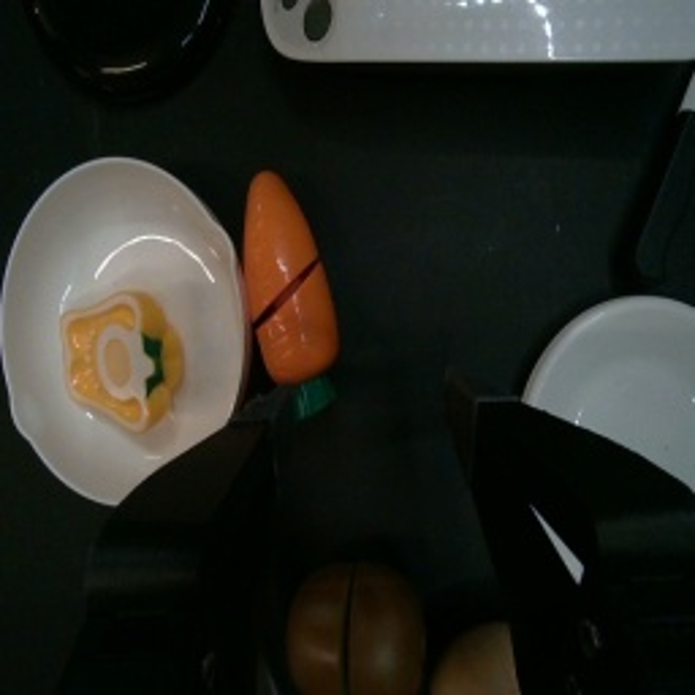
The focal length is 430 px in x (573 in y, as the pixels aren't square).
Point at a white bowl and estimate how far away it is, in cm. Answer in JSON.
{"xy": [55, 272], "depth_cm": 20.5}
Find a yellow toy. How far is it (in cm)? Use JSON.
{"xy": [120, 365], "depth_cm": 19.3}
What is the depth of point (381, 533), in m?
0.210
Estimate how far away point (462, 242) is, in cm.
20.5
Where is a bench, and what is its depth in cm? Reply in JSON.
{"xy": [492, 218], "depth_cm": 20.4}
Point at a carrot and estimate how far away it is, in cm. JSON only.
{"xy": [289, 278], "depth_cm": 17.5}
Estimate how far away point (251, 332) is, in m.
0.185
